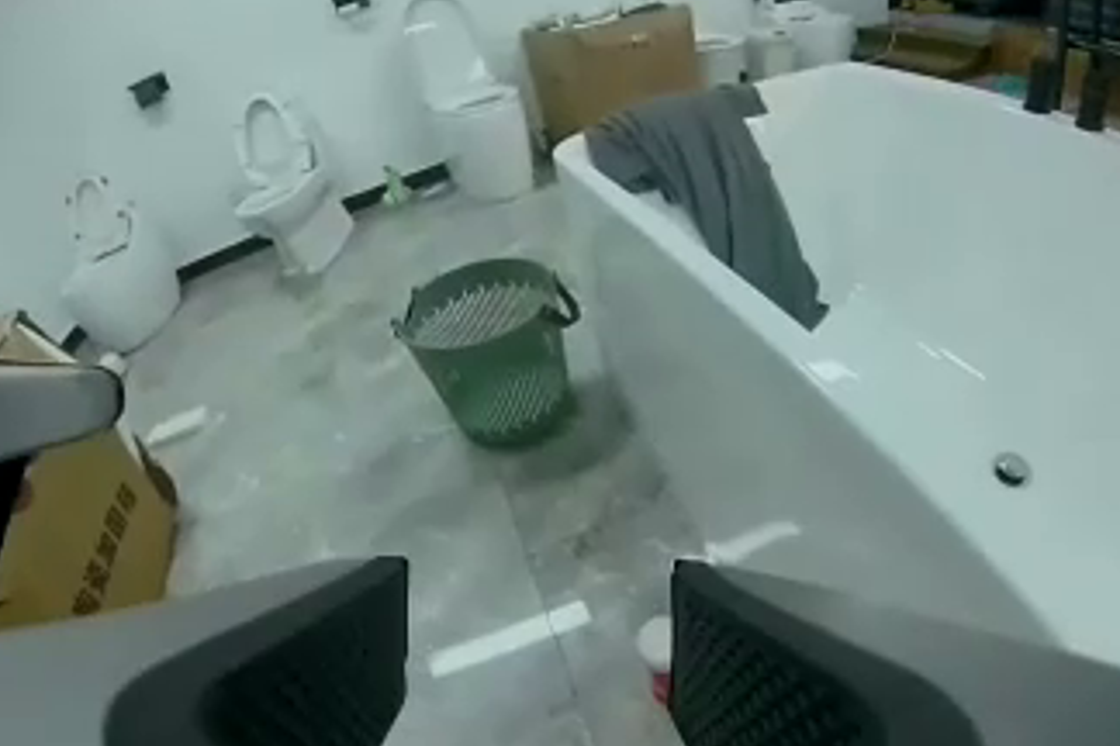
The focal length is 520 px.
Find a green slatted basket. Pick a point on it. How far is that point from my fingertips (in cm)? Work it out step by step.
Where the fingertips would meet: pixel (515, 559), depth ~ 10.7 cm
Green slatted basket: pixel (492, 364), depth ~ 97.1 cm
Ahead = object depth - fingertip depth = 97.1 - 10.7 = 86.4 cm
Right of the fingertips ~ -9.7 cm
Down from the fingertips ~ 4.3 cm
Total distance = sqrt(ahead**2 + right**2 + down**2) = sqrt(86.4**2 + (-9.7)**2 + 4.3**2) = 87.0 cm
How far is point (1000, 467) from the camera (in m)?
0.653
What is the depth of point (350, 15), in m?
2.286
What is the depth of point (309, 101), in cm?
241.7
